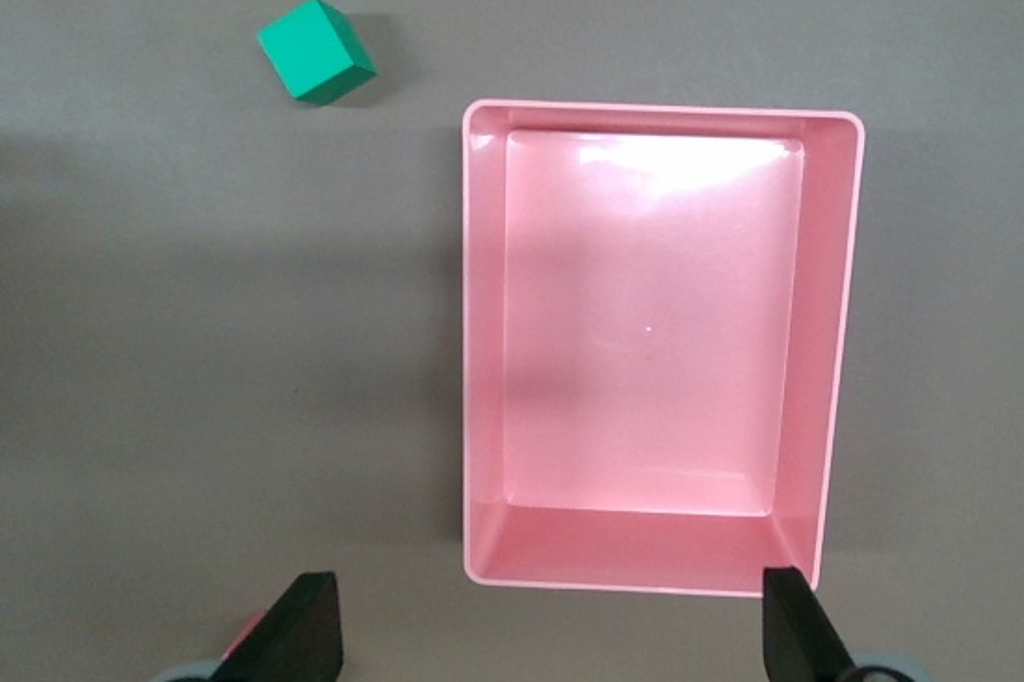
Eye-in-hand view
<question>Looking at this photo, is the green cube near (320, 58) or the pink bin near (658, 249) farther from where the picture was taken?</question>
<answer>The more distant is the pink bin.</answer>
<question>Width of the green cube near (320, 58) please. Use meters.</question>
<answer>About 0.060 meters across.</answer>
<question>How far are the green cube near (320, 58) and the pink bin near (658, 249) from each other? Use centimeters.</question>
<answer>roughly 26.6 centimeters</answer>
